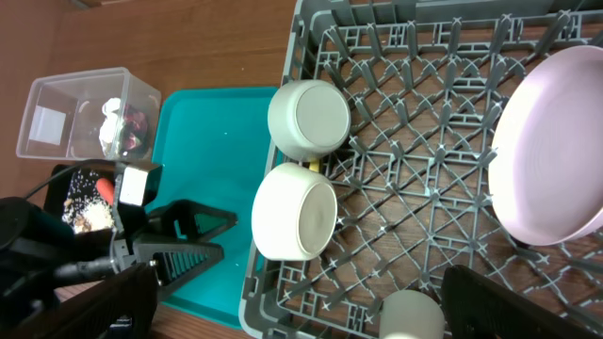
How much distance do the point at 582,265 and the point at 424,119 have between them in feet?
0.807

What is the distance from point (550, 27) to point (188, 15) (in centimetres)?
66.2

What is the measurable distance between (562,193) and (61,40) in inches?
45.70

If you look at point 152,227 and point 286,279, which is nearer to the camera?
point 152,227

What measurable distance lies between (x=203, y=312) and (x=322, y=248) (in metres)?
0.286

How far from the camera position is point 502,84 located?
0.408 m

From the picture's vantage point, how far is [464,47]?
432mm

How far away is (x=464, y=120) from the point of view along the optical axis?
0.414 metres

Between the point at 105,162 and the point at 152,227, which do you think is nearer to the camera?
the point at 152,227

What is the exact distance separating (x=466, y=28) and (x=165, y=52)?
0.607 m

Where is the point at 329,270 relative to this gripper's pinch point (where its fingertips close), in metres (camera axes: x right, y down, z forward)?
(0.045, 0.115, 0.352)

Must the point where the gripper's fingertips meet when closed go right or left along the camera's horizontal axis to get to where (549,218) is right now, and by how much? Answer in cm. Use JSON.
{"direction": "right", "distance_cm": 24.1}

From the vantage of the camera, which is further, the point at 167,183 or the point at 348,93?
the point at 167,183

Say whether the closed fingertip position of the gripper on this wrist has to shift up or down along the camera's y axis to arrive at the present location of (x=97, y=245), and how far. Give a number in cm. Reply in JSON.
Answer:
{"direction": "down", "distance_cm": 4.6}

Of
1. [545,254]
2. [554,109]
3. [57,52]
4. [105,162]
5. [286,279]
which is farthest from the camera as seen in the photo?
[57,52]

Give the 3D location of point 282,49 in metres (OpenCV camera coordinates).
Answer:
(-0.031, -0.222, 0.572)

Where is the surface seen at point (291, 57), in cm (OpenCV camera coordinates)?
(-1.1, -16.1, 44.7)

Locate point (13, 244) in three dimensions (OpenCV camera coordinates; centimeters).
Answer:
(-23.9, 6.4, 25.4)

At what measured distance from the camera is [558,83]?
0.975ft

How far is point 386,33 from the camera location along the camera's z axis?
468mm

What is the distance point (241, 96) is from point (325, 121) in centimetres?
24.0

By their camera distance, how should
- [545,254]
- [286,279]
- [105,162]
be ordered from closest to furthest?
1. [545,254]
2. [286,279]
3. [105,162]

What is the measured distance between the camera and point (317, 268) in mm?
453

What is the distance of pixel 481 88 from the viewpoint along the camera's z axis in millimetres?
411

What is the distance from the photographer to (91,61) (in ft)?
2.612

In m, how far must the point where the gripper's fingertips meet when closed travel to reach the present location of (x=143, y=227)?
0.289

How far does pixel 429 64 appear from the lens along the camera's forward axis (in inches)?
17.10
